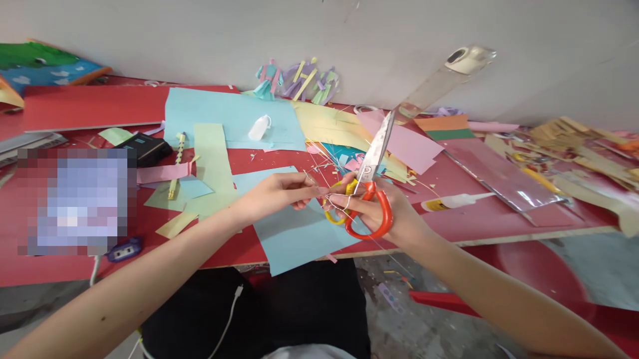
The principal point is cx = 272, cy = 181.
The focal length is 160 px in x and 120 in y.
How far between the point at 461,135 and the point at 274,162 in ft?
2.434

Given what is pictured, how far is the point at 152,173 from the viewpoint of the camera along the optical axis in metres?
0.263

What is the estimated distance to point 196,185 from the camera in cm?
26.9

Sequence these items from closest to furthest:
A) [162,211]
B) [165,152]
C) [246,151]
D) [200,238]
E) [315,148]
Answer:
[200,238] < [162,211] < [165,152] < [246,151] < [315,148]

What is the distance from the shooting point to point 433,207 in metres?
0.316

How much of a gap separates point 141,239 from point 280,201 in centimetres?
20.0

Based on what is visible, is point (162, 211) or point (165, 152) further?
point (165, 152)

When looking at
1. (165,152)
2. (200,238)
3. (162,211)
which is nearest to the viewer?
(200,238)

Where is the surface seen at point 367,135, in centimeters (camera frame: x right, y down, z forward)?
(25.0, -16.1, 42.5)

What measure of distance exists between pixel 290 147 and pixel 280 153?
35mm

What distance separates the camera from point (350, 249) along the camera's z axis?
25.1 centimetres

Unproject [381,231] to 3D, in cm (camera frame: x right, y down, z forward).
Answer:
(12.2, 7.4, 18.0)

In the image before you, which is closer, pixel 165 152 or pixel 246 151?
pixel 165 152

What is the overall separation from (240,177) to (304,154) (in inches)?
6.28

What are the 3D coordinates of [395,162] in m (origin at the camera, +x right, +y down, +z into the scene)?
(0.307, -0.063, 0.401)

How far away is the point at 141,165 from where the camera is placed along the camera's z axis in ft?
0.853

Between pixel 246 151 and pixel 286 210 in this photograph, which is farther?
pixel 246 151

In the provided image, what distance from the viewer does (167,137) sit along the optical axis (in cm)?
31.7

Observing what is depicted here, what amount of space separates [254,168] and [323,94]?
38.7cm

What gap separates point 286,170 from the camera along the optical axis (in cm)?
32.2

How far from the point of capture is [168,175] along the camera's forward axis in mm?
264

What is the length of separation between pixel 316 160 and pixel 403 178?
0.703 feet

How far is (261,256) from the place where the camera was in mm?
225
